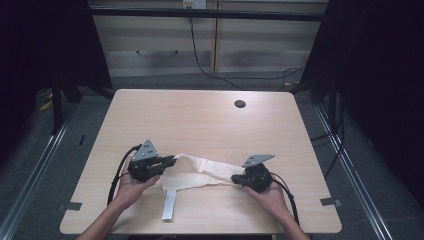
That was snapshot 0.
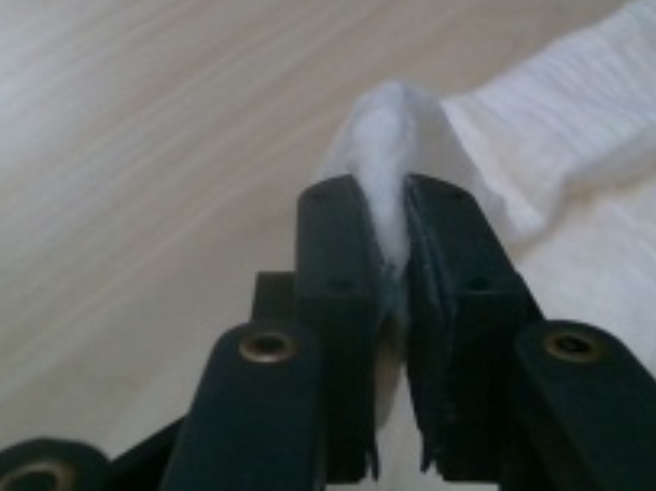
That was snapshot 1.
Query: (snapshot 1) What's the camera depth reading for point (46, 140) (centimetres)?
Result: 23.5
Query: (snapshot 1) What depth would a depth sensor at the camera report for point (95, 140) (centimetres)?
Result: 23.5
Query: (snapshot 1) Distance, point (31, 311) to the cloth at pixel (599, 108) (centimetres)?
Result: 19.2
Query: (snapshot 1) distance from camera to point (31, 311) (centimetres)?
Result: 19.6
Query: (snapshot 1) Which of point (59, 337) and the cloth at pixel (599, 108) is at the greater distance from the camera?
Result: cloth at pixel (599, 108)
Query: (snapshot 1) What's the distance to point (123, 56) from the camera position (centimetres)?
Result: 26.2
